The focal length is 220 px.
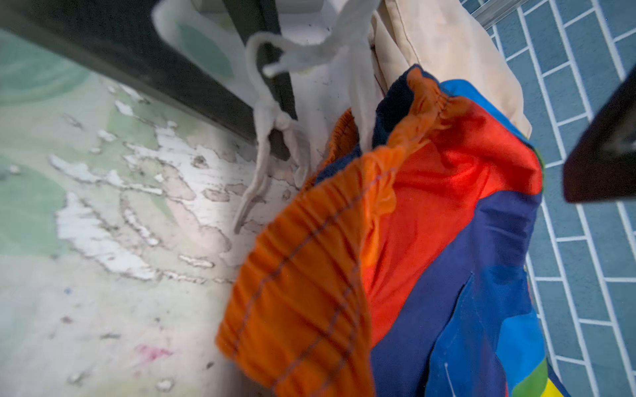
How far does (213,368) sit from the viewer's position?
85mm

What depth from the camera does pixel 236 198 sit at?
10.5 cm

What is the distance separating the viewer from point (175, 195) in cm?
9.0

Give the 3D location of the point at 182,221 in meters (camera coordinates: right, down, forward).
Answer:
(-0.056, 0.006, 0.090)

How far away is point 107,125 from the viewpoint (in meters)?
0.082

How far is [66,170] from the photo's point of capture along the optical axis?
0.073 metres

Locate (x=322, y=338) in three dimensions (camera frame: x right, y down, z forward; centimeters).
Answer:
(0.0, 3.5, 6.2)

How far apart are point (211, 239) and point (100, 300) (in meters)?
0.037

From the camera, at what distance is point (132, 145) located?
8.5 centimetres

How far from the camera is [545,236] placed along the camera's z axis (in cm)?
42.5

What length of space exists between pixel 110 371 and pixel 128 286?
2.3cm

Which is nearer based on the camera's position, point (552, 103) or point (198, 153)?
point (198, 153)

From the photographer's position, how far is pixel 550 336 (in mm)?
414

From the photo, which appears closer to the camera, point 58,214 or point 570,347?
point 58,214

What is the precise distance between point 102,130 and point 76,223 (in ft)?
0.104

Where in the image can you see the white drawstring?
(272, 113)

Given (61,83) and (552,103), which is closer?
(61,83)

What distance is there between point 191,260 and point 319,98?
11.8 centimetres
